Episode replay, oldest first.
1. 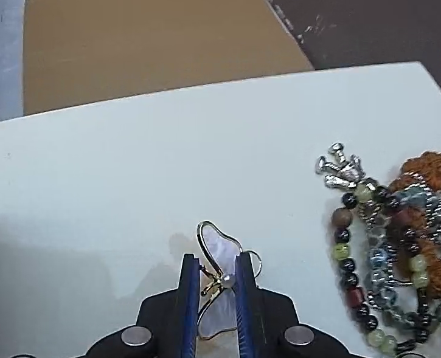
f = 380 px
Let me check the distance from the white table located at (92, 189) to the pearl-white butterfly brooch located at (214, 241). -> Approximately 57 mm.
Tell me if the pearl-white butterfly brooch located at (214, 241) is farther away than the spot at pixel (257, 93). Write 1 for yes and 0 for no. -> 0
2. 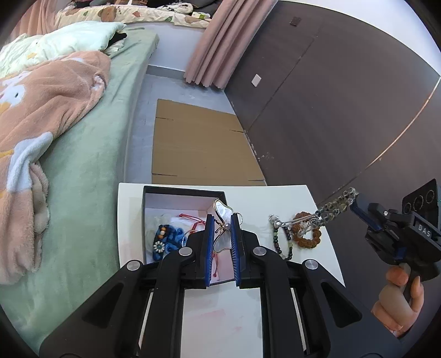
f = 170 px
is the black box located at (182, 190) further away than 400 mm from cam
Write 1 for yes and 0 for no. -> 0
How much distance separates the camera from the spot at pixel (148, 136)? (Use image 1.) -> Approximately 175 mm.
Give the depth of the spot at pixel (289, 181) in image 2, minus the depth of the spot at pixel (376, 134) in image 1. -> 720 mm.
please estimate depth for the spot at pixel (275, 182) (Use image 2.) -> Approximately 1032 mm.
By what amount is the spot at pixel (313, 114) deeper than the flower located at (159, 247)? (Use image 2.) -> Approximately 594 mm.
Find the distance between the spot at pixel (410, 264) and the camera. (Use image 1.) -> Approximately 156 mm.
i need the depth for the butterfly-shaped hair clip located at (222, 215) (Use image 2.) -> Approximately 149 mm.
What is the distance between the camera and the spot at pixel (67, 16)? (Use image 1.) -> Approximately 835 mm.
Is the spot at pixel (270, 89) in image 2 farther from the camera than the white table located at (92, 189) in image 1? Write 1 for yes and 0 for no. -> 1
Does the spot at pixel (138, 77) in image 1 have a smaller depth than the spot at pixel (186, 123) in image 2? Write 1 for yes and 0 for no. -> 1
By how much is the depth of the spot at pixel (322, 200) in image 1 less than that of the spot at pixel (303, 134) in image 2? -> 666 mm.
